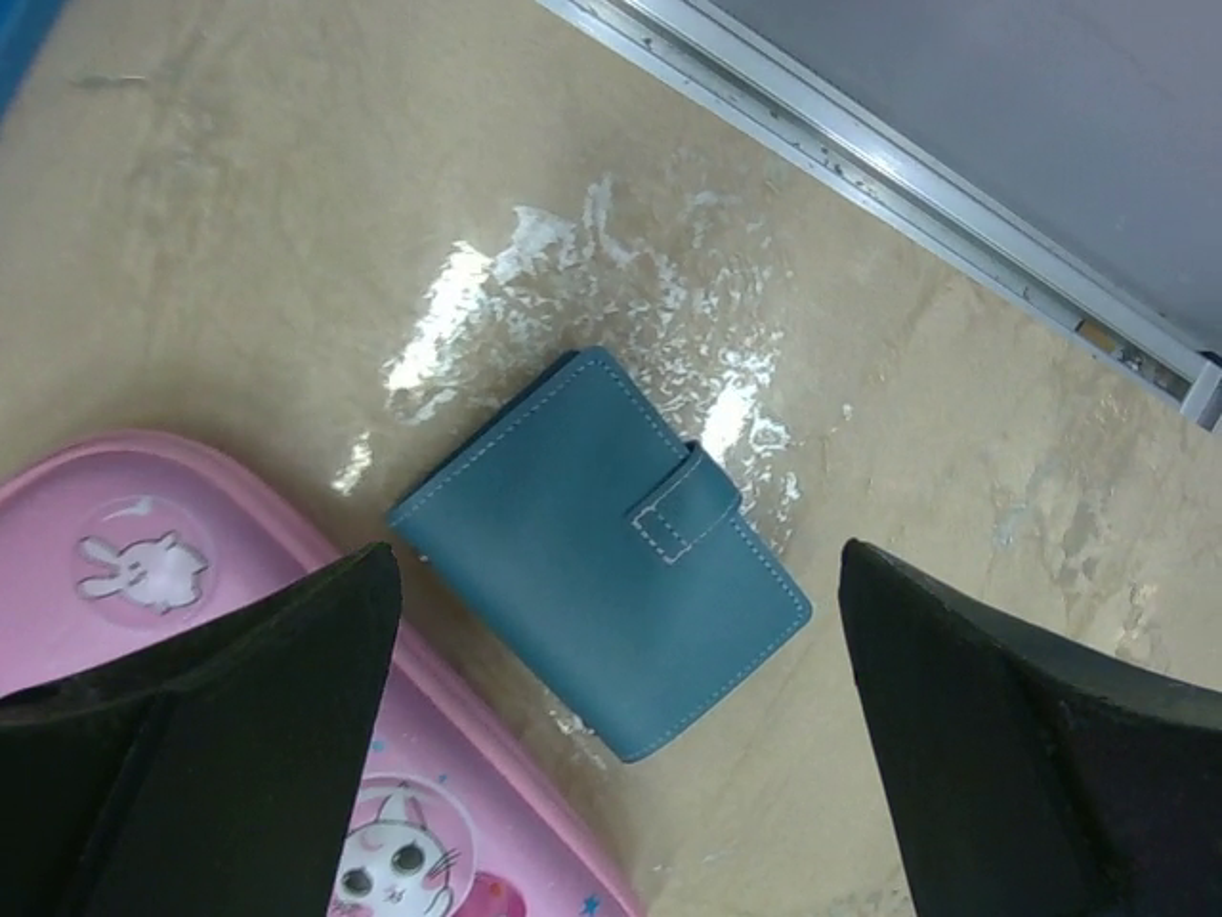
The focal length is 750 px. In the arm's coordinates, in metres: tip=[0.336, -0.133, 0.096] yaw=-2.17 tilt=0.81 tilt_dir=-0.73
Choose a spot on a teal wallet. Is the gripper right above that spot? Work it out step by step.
Teal wallet: pixel (592, 533)
Going straight down, the gripper lands at: (593, 519)
Offset right in the picture ≈ 0.001 m
Offset up in the picture ≈ -0.004 m
Picture right, in the arm's axes = (cos(yaw), sin(yaw)) = (cos(-2.17), sin(-2.17)) = (-0.564, -0.826)
Picture up, in the arm's axes = (-sin(yaw), cos(yaw)) = (0.826, -0.564)
Move = offset right × picture right + offset up × picture up = 0.001 × (-0.564, -0.826) + (-0.004) × (0.826, -0.564) = (-0.004, 0.001) m
New position = tip + move = (0.336, -0.133) + (-0.004, 0.001) = (0.332, -0.132) m
Length of the move = √((-0.004)² + 0.001²) = 0.004 m
Lined up (within 0.02 m)? 0.004 < 0.02, so yes
